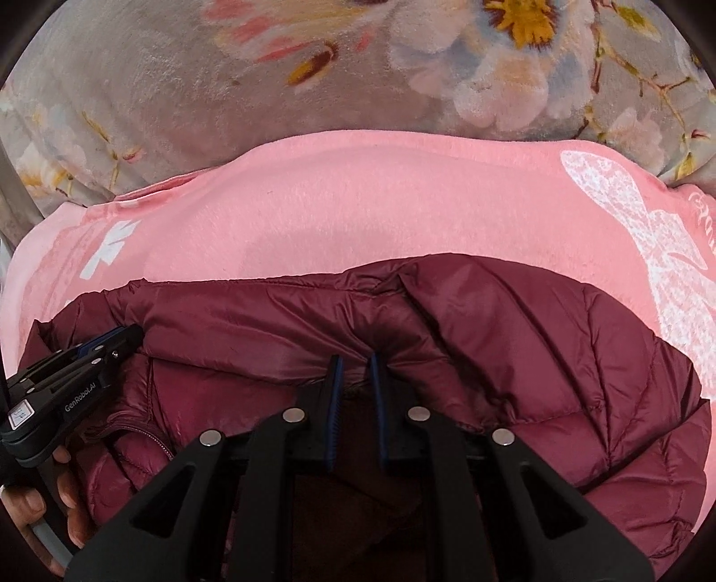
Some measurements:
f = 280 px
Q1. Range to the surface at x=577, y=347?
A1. The surface at x=577, y=347 sits about 8.4 cm away.

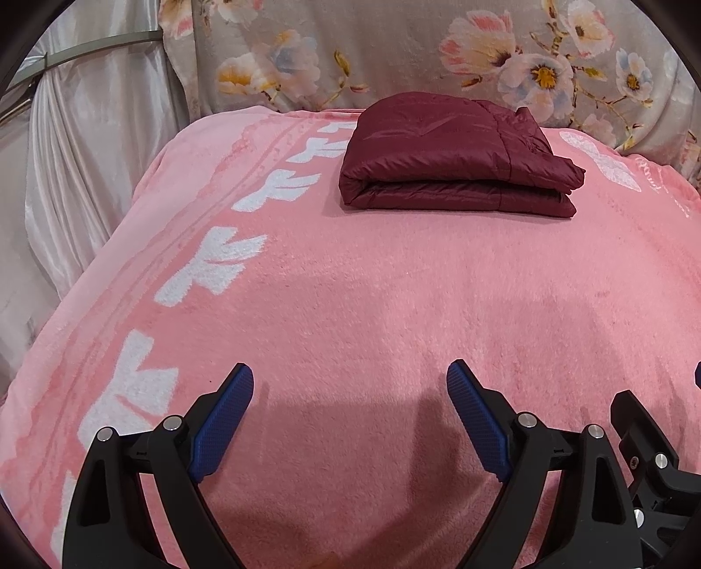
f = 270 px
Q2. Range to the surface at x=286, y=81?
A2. The surface at x=286, y=81 sits about 50.7 cm away.

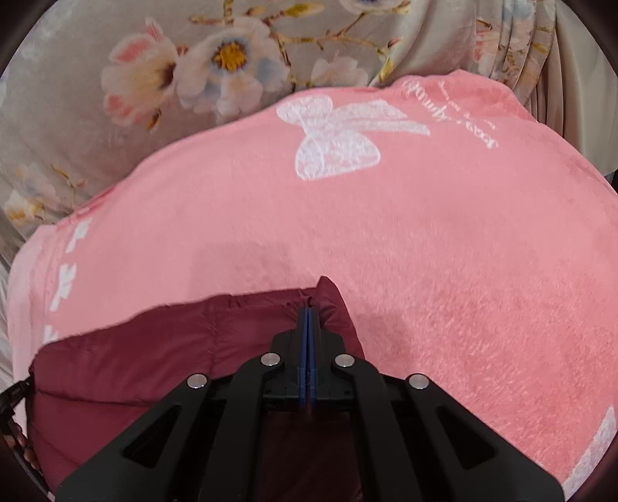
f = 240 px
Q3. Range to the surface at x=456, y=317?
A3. The surface at x=456, y=317 sits about 14.1 cm away.

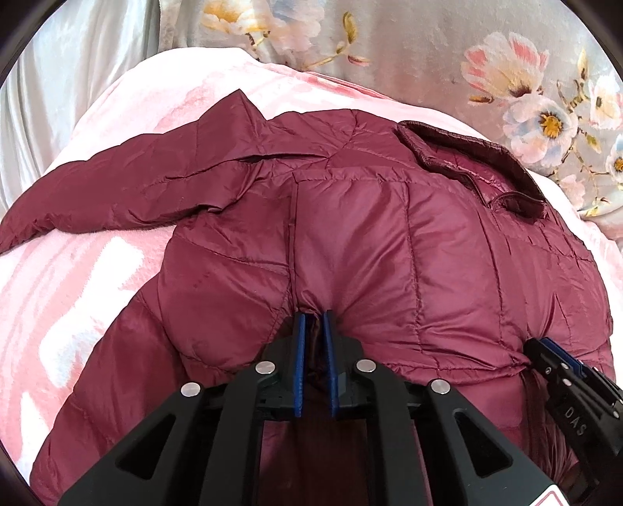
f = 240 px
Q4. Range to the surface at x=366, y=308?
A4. The surface at x=366, y=308 sits about 11.6 cm away.

